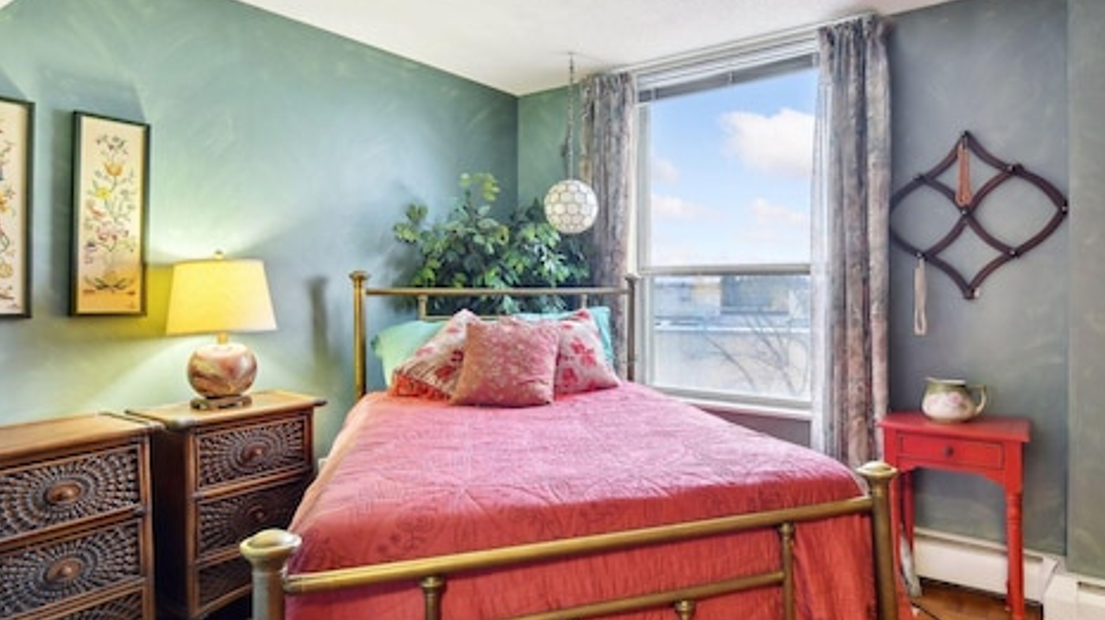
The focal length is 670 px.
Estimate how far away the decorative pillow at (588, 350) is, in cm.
304.5
